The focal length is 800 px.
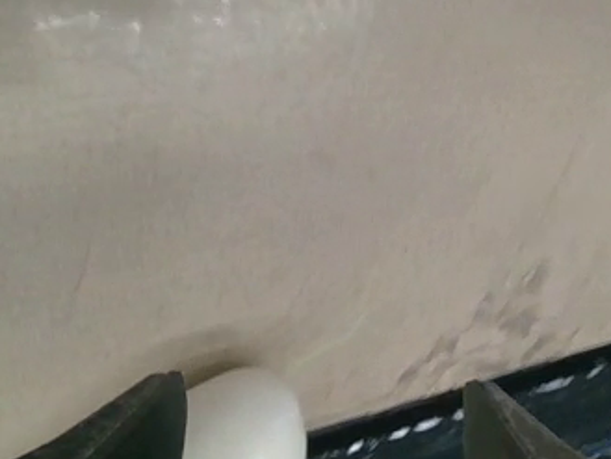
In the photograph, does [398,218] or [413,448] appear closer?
[398,218]

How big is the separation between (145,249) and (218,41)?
6.4 centimetres

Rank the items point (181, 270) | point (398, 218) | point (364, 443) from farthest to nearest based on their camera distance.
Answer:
point (364, 443) → point (398, 218) → point (181, 270)

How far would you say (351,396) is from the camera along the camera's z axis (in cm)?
30.8

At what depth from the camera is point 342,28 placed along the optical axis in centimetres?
21.9

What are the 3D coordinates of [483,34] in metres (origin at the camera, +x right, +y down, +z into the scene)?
(0.054, -0.058, 0.239)

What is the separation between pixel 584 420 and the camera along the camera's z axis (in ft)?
1.26

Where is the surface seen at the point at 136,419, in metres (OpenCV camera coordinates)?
(-0.024, 0.027, 0.116)

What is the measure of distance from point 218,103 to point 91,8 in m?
0.04

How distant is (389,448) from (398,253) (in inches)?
3.92

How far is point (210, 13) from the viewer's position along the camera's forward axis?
20.3 cm

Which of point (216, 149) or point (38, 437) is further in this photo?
point (38, 437)

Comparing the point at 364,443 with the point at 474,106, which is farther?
the point at 364,443

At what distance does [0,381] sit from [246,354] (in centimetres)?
7.7

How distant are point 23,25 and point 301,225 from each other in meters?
0.10

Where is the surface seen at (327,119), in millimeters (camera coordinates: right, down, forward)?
(7, -31, 234)

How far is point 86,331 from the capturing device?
9.48 inches

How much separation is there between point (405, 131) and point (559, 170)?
72mm

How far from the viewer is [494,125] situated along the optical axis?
261 millimetres

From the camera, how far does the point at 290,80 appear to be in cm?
22.2

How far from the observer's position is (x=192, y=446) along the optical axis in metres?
0.24

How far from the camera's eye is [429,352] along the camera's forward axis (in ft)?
1.03

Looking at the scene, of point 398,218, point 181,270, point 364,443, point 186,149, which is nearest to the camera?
point 186,149
